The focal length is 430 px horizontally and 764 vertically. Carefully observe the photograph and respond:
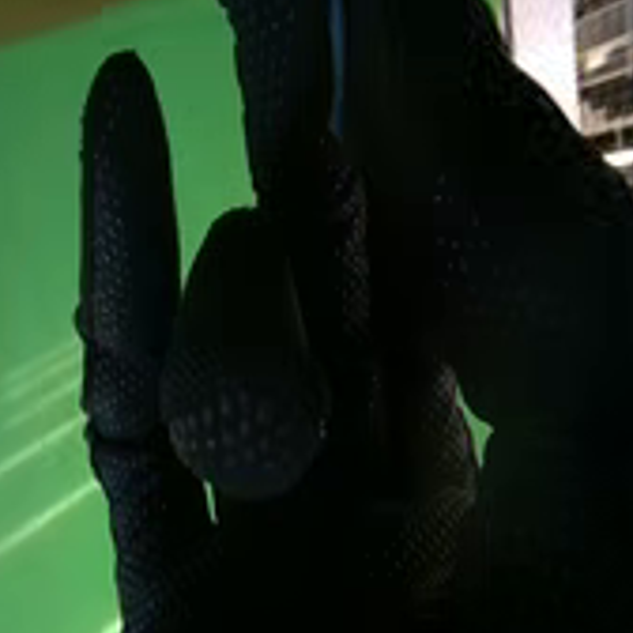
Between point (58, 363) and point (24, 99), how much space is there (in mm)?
240

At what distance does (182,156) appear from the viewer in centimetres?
75.1

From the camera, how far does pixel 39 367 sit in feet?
2.188

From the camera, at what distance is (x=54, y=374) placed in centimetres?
67.8

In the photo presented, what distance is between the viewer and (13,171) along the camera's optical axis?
0.635 meters

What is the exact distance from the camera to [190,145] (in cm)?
75.7

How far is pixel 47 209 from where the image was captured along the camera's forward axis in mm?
659

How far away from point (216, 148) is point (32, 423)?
41.2 cm

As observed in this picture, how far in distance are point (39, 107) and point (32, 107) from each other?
0.010 metres

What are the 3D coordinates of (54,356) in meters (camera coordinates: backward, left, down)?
(-0.676, 0.436, 0.037)

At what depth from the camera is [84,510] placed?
712 mm

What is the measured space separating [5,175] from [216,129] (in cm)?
34.2

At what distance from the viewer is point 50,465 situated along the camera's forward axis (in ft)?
2.246

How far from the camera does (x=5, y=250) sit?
63.6 cm

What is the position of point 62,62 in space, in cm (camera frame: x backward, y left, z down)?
(-65.7, 40.7, -22.9)

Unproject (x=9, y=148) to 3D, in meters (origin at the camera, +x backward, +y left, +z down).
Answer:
(-0.630, 0.478, -0.147)
